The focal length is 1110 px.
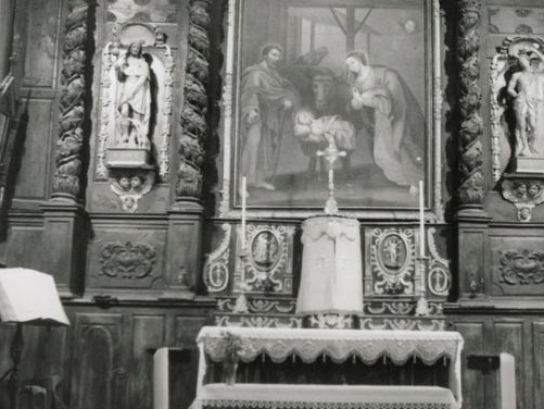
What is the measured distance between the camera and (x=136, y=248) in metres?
10.5

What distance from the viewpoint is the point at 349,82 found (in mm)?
10585

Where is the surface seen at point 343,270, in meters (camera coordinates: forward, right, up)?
(9.00, 0.58, -0.53)

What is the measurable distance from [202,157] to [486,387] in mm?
3363

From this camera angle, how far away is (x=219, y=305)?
9845 mm

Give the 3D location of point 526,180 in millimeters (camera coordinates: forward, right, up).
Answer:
(10356, 2396, 230)

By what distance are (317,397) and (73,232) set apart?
15.7 ft

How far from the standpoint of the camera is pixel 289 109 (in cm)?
1057

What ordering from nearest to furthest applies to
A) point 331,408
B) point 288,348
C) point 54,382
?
point 331,408
point 288,348
point 54,382

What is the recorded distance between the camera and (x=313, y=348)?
744 centimetres

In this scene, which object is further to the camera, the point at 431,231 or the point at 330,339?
the point at 431,231

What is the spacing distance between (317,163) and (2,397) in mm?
3533

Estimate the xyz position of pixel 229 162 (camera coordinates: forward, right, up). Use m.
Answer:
(10.48, -0.39, 0.39)

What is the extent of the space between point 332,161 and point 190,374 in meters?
2.32

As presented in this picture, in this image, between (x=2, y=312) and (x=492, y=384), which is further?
(x=492, y=384)

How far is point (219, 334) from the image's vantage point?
7.42m

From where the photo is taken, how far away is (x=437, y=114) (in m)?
10.4

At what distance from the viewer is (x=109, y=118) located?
10664mm

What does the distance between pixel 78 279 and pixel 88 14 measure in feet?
8.26

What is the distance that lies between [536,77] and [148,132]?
3.74 meters

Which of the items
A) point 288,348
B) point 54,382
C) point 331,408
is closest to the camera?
point 331,408

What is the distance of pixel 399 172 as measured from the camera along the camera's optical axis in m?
10.4

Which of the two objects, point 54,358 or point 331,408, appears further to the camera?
point 54,358
